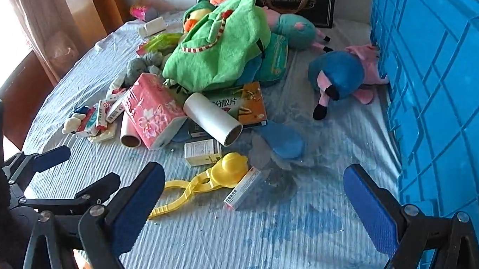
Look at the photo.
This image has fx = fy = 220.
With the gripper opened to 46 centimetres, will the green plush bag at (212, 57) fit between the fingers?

Yep.

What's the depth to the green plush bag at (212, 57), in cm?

Approximately 36.9 centimetres.

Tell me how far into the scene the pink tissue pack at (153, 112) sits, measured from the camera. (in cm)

I'd say 35.4 centimetres.

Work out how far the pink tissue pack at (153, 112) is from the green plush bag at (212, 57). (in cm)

roughly 14.3 centimetres

